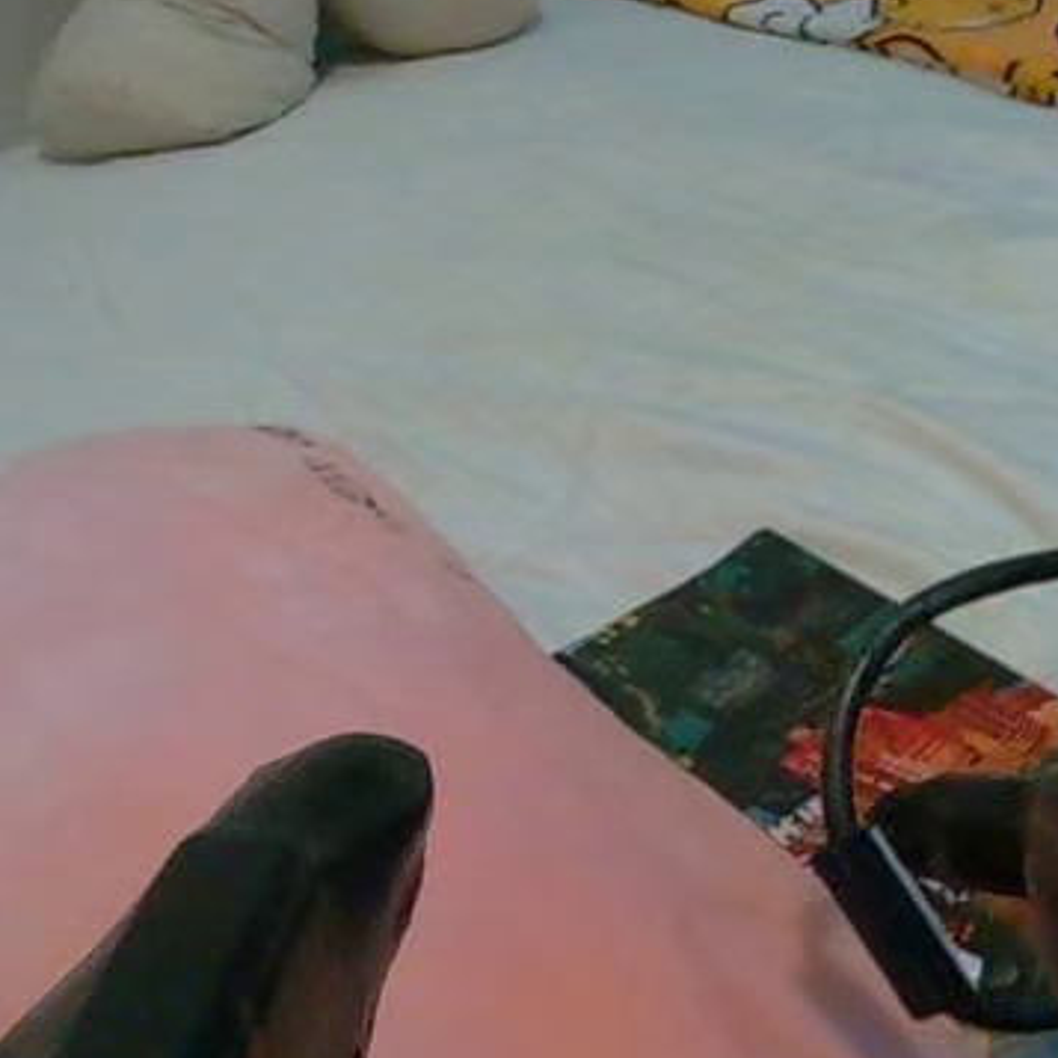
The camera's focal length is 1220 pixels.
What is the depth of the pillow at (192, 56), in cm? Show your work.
True span ~ 20.8 cm
Edges: (48, 56), (312, 56)
Apparent span = 312 - 48 = 264 px
Distance from the camera = focal length * true span / apparent span = 1220 * 20.8 / 264 = 96.1 cm
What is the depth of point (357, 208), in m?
0.84
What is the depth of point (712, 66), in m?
0.97
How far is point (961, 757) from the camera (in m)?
0.36
